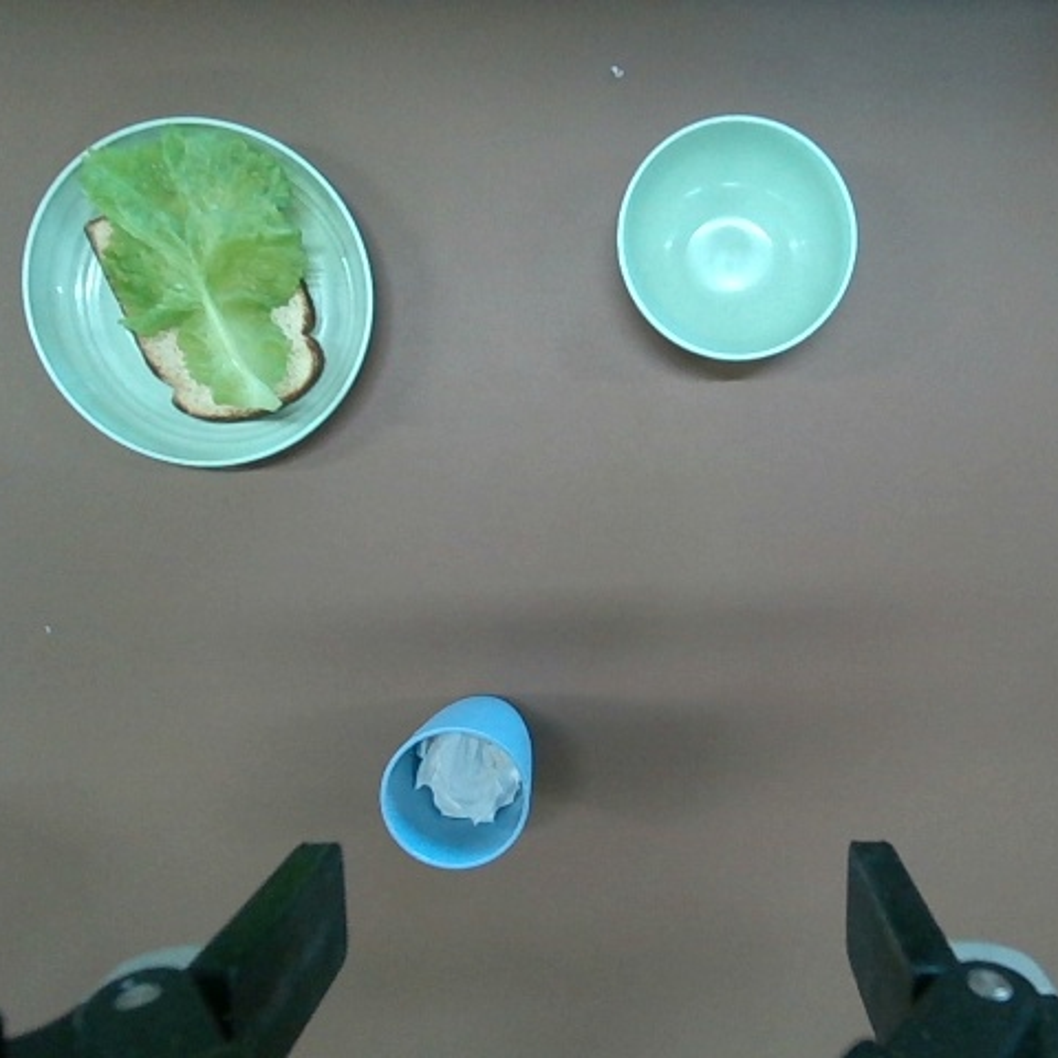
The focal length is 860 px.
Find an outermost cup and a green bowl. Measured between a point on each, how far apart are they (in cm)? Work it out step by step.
Outermost cup: at (437, 838), depth ≈ 48.3 cm
Green bowl: at (737, 230), depth ≈ 51.5 cm
Difference across the image ≈ 39.6 cm
Depth difference = 51.5 - 48.3 = 3.2 cm
Distance = √(difference across the image² + depth difference²) = √(39.6² + 3.2²) = 39.7 cm
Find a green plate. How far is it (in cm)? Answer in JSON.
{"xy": [89, 353], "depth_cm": 50.5}
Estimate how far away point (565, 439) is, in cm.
53.9
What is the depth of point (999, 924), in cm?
58.7
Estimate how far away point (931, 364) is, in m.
0.545
